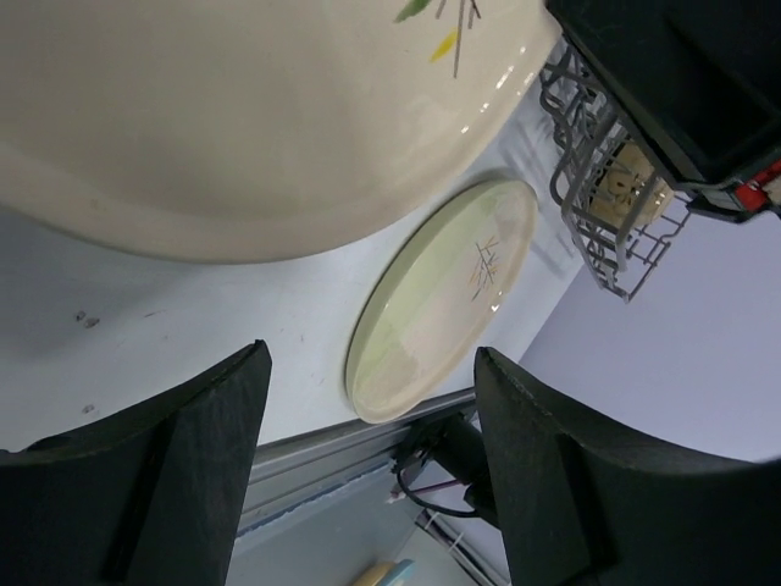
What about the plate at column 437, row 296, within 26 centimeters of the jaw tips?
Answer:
Yep
